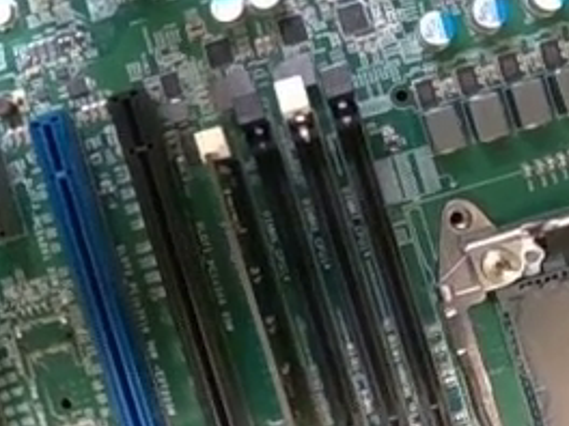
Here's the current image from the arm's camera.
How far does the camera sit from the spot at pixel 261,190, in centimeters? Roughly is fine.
approximately 21cm
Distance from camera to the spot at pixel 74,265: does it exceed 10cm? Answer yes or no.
yes
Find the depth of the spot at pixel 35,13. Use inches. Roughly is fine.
approximately 8in
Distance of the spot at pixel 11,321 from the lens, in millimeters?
approximately 216mm
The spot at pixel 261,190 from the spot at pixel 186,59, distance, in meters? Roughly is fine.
approximately 0.04m
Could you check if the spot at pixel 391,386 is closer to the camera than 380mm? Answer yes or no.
yes
